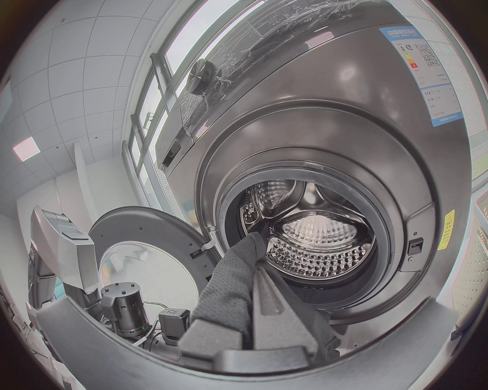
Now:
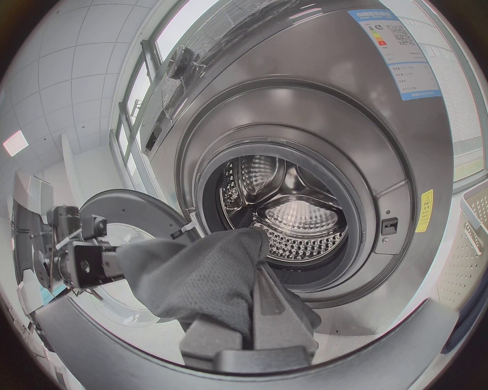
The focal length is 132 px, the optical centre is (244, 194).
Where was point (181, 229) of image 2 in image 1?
[200, 248]
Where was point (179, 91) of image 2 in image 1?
[201, 107]
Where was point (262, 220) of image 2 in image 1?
[279, 234]
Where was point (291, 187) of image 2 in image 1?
[310, 201]
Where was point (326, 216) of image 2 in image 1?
[344, 229]
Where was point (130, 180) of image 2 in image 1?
[142, 190]
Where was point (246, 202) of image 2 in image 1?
[263, 217]
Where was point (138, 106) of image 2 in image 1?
[150, 118]
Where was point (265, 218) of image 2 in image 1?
[282, 233]
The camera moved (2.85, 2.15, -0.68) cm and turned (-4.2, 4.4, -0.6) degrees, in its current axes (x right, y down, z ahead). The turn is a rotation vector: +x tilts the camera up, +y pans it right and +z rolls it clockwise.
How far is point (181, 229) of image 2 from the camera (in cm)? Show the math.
In image 1: (200, 248)
Lens distortion: too large to triangulate
Depth by eye ≈ 30.6 cm
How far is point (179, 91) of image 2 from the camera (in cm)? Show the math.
In image 1: (201, 107)
Lens distortion: too large to triangulate
Depth by eye ≈ 17.0 cm
